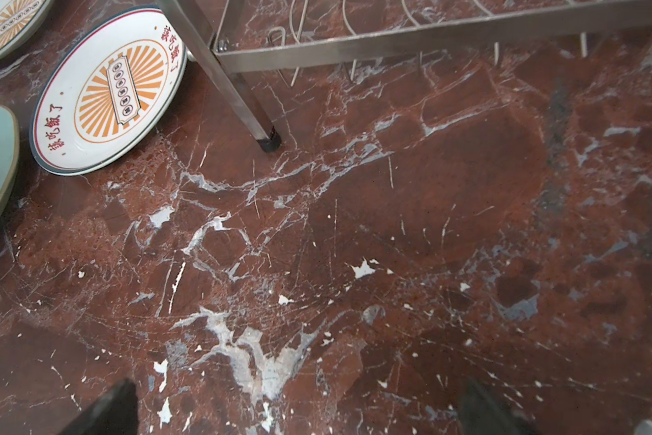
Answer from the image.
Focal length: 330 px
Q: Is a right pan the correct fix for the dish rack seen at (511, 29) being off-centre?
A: yes
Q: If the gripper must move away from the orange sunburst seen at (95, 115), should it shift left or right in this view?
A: right
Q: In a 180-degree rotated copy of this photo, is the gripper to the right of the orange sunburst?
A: no
